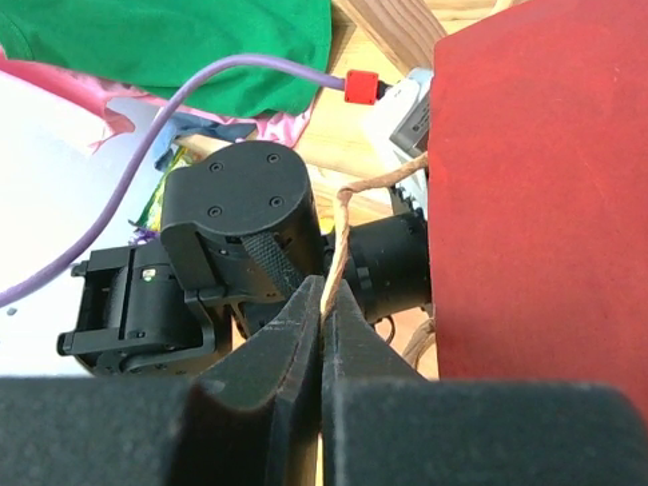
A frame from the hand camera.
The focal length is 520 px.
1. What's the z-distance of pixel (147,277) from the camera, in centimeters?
28.5
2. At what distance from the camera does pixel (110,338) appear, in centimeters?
26.9
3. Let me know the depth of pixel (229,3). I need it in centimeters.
64.1
